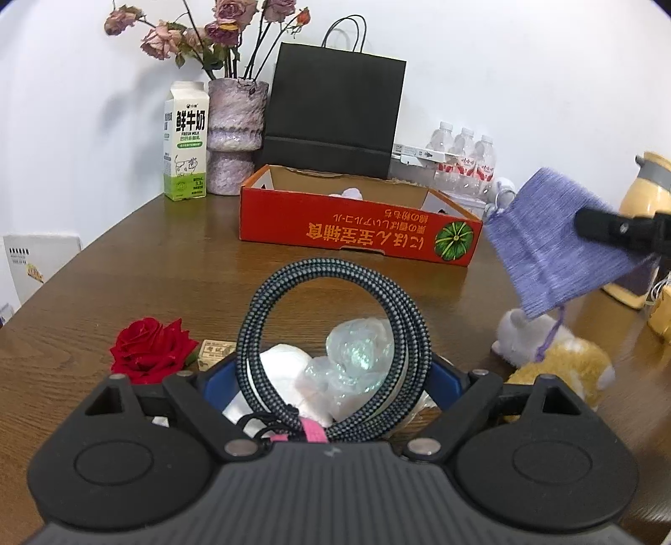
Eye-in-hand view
Which of point (466,399) or point (344,331) is the shorter distance from the camera? Tell me briefly. Answer: Between point (466,399) and point (344,331), the one that comes first in depth is point (466,399).
Distance of point (516,105) from camera < 30 centimeters? (yes/no) Answer: no
Can you tell me which is farther away, point (338,203) or point (442,173)? Tell me briefly. Answer: Of point (338,203) and point (442,173), the one sitting further away is point (442,173).
In this image, is point (141,404) over 20 centimeters away from the camera? (yes/no) Answer: no
